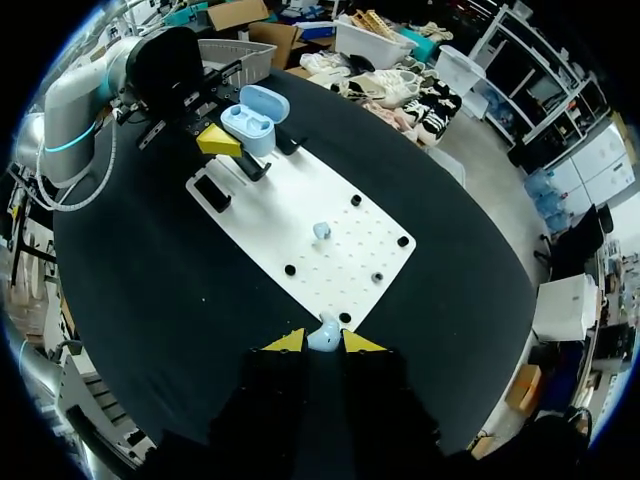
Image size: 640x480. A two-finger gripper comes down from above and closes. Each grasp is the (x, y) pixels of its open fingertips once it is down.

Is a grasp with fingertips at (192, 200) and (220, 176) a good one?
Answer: Yes

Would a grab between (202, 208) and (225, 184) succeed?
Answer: Yes

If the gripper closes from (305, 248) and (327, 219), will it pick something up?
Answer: Yes

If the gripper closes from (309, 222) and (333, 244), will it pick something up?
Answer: Yes

